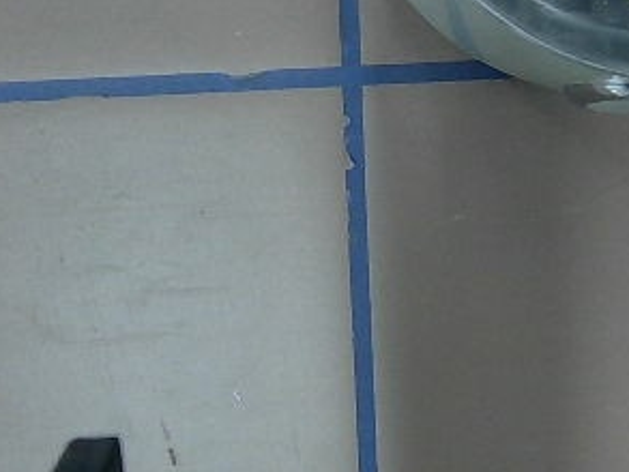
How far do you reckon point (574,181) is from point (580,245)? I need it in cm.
~3.3 centimeters

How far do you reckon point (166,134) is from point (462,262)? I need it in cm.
~16.1 centimeters

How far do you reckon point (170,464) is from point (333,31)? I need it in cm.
~23.7 centimeters

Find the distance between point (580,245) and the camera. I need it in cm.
~50.2 centimeters

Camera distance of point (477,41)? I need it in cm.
~40.3 centimeters

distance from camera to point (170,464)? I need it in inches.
~20.7 inches

